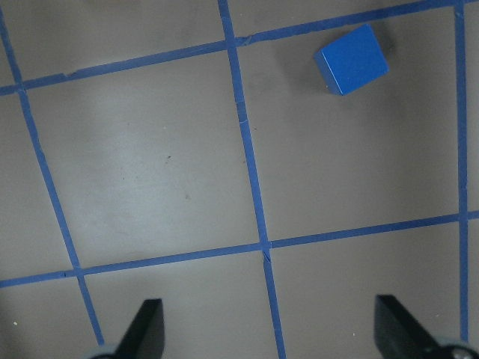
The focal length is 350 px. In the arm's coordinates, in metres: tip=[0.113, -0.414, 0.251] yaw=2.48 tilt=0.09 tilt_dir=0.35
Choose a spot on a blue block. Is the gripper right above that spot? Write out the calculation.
Blue block: pixel (352, 61)
Going straight down, the gripper lands at: (262, 186)
Offset right in the image ≈ 0.084 m
Offset up in the image ≈ 0.131 m
Image right, in the arm's axes = (cos(yaw), sin(yaw)) = (cos(2.48), sin(2.48)) = (-0.789, 0.614)
Image up, in the arm's axes = (-sin(yaw), cos(yaw)) = (-0.614, -0.789)
Move = offset right × image right + offset up × image up = 0.084 × (-0.789, 0.614) + 0.131 × (-0.614, -0.789) = (-0.147, -0.052) m
Goal = tip + move = (0.113, -0.414) + (-0.147, -0.052) = (-0.034, -0.466) m
Distance to move = √((-0.147)² + (-0.052)²) = 0.156 m
Lined up (within 0.02 m)? 0.156 ≥ 0.02, so no
